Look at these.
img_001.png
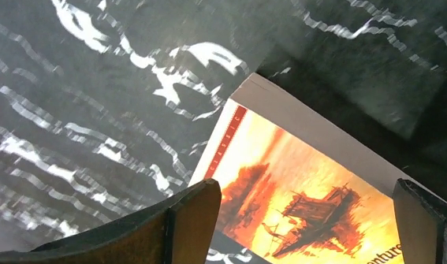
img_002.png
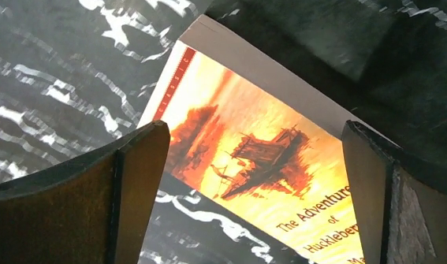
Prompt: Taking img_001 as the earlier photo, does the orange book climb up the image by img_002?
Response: yes

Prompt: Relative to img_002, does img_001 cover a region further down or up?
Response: up

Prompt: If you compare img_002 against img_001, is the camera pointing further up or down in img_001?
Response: up

